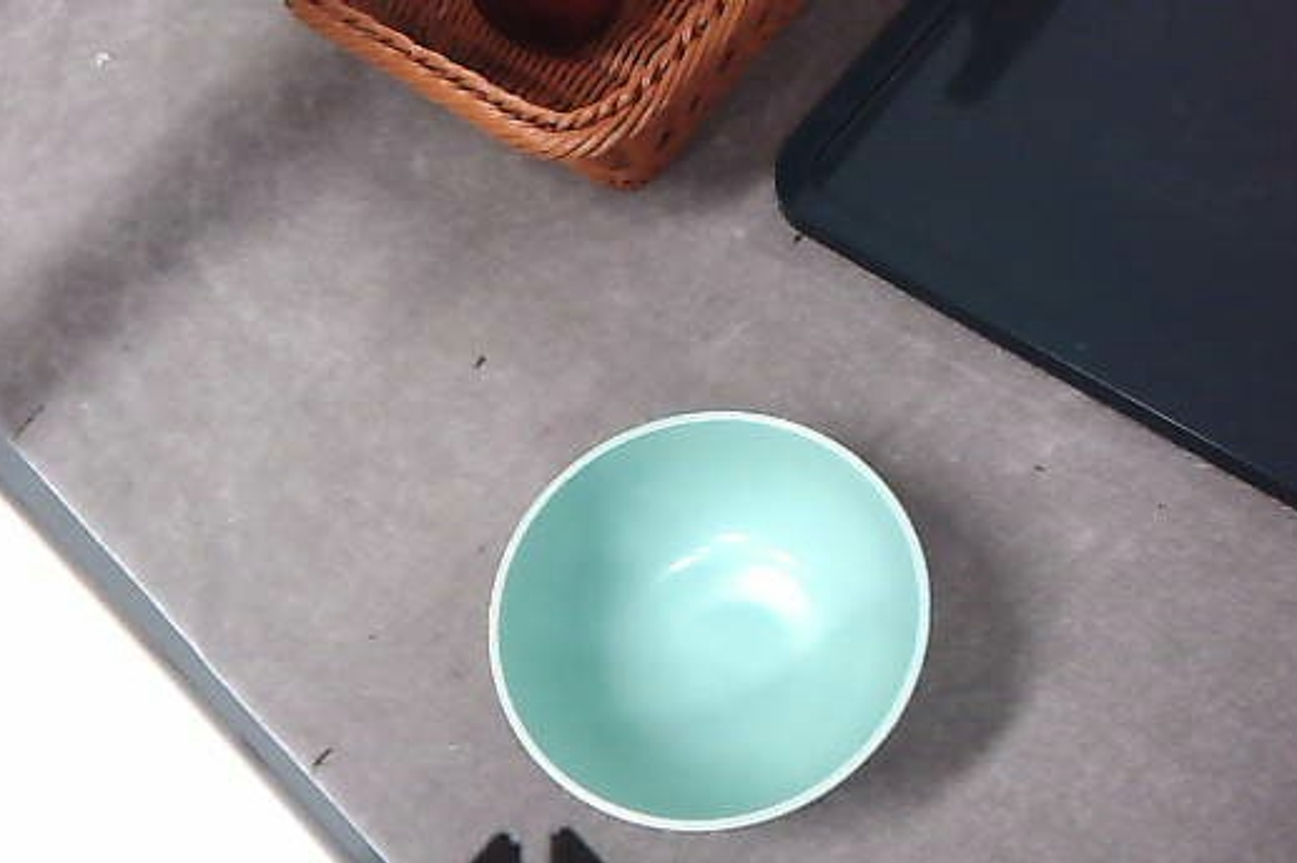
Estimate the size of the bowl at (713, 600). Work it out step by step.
True size ≈ 12.3 cm
Edge pixels: (490, 620), (929, 620)
Size in the image = 929 - 490 = 439 px
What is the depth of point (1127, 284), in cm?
35.0
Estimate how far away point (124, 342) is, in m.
0.492
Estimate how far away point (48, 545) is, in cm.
47.0
